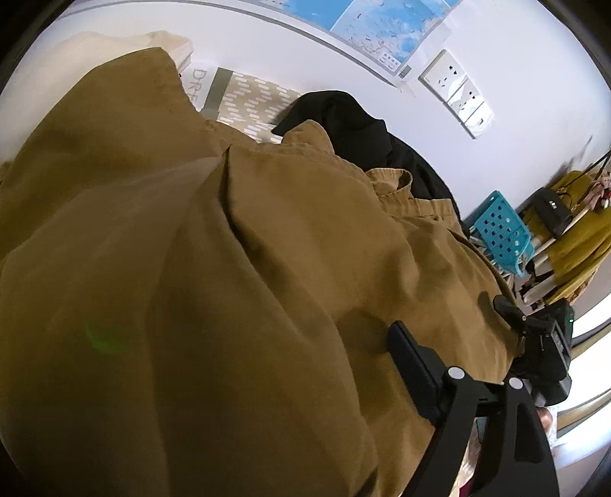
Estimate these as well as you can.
What's the camera's distance to the point at (501, 261)?
Answer: Approx. 65.7 cm.
Tell me the depth offset from the point at (411, 382) to the point at (383, 175).
Answer: Approx. 14.4 cm.
Camera-to-point at (236, 91) range?
Answer: Approx. 24.6 cm.
Which is closer: the point at (189, 80), the point at (429, 126)?
Answer: The point at (189, 80).
How much distance separates the camera from the point at (433, 114)?
Answer: Approx. 35.0 cm.
